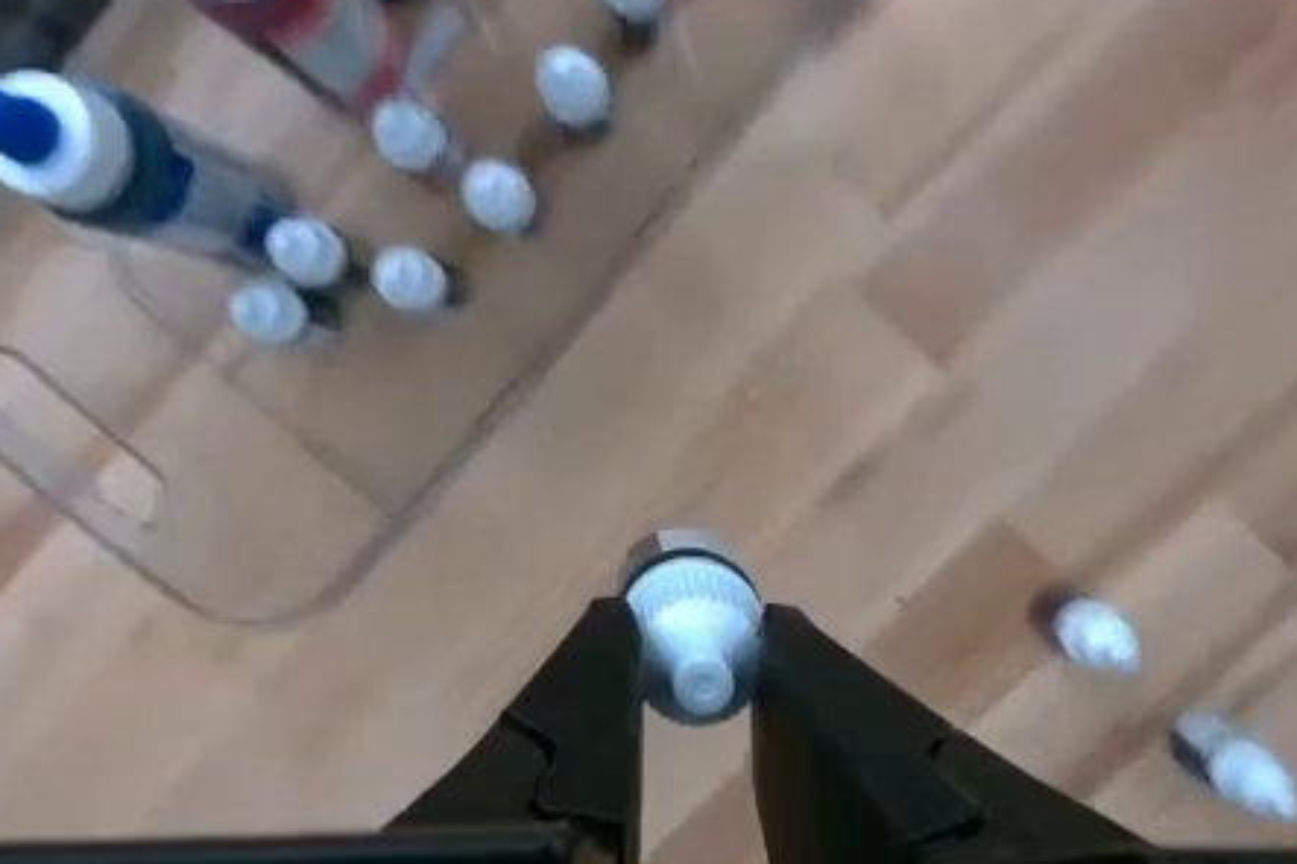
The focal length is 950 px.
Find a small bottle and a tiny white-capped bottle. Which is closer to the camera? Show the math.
Small bottle: pixel (77, 144), depth ≈ 21.2 cm
Tiny white-capped bottle: pixel (499, 191), depth ≈ 27.0 cm
Comparison: 21.2 < 27.0
Answer: small bottle
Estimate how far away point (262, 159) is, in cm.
30.6
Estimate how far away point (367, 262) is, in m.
0.306
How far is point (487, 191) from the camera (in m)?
0.271
